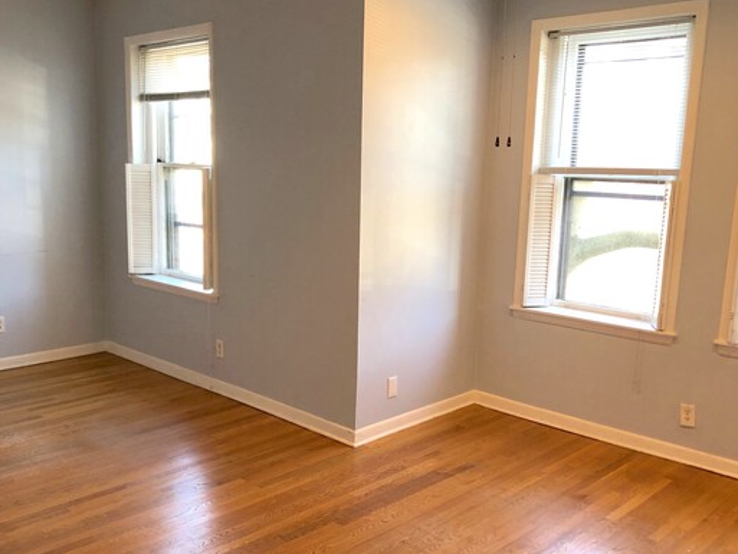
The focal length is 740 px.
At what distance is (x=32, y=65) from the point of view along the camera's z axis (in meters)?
5.02

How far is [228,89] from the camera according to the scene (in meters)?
4.37

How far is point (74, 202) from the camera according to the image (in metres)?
5.35

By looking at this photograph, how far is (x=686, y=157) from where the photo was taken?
144 inches

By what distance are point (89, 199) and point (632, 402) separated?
397 cm

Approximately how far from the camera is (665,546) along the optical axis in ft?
9.70

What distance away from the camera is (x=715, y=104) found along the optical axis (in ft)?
11.6

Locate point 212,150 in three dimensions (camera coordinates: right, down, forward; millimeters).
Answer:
(-954, -768, 4513)

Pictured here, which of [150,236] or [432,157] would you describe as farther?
[150,236]

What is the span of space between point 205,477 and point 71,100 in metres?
3.13

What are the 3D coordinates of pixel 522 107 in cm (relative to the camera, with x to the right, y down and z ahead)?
(87, -96, 425)

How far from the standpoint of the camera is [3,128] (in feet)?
16.1

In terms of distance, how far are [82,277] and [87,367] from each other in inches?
27.9

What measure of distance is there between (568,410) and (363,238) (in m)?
1.57

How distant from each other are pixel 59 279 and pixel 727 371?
4.37 metres

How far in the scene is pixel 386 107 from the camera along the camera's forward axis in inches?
149

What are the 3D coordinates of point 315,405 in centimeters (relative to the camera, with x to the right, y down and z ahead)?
(-30, 71, 409)

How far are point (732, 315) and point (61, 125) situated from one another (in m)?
4.43

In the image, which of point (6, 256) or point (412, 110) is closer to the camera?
point (412, 110)

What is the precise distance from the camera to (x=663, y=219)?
12.3 ft

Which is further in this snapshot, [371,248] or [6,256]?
[6,256]
